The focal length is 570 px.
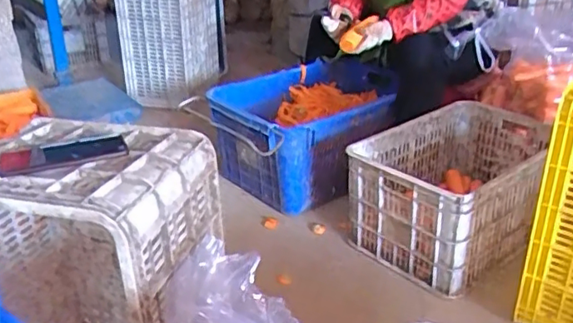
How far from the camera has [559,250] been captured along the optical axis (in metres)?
1.074

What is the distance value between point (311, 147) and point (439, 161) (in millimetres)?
382

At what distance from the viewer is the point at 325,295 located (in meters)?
1.343

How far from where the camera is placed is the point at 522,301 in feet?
3.794

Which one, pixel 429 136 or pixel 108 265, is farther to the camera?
pixel 429 136

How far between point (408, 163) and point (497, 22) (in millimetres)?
417

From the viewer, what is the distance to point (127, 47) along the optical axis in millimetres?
2292

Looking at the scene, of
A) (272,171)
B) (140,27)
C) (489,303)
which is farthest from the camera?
(140,27)

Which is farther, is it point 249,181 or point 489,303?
point 249,181

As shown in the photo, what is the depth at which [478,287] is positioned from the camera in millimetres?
1339

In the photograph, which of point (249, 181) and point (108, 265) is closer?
point (108, 265)

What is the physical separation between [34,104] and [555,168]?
5.144 ft

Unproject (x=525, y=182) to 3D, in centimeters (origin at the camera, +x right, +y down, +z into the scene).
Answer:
(53.4, 4.7, 126.8)

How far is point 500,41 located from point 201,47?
4.096ft

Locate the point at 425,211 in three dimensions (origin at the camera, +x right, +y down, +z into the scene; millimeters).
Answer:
(295, 105, 1209)

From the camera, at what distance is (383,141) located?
1.453 meters

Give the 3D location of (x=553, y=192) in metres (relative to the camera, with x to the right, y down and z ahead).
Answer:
(0.474, 0.056, 1.011)

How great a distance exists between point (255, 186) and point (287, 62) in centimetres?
103.4

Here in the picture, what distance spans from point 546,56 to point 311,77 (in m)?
0.882

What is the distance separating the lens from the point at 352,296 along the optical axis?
1.333 m

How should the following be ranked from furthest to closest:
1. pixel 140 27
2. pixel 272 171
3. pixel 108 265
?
pixel 140 27 > pixel 272 171 > pixel 108 265

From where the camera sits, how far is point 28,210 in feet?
2.192

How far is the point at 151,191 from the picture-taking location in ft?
2.388
